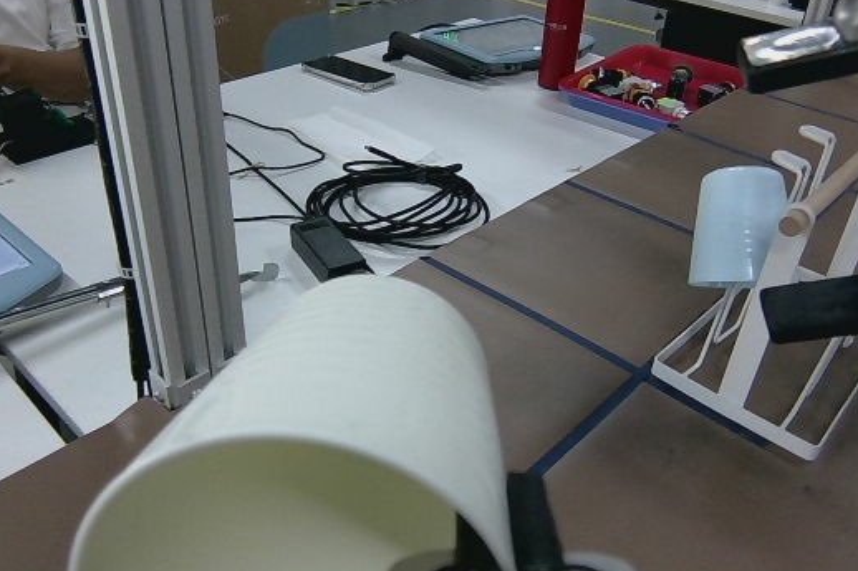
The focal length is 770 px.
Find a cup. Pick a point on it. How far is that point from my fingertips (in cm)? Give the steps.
Where the fingertips would meet: at (511, 520), depth ~ 16.0 cm
Cup: at (742, 199), depth ~ 55.4 cm
Ahead = object depth - fingertip depth = 55.4 - 16.0 = 39.4 cm
Right of the fingertips ~ 19.8 cm
Down from the fingertips ~ -9.0 cm
Total distance = sqrt(ahead**2 + right**2 + down**2) = sqrt(39.4**2 + 19.8**2 + (-9.0)**2) = 45.0 cm
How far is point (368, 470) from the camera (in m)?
0.184
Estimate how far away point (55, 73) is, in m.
1.272
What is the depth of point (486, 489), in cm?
12.8
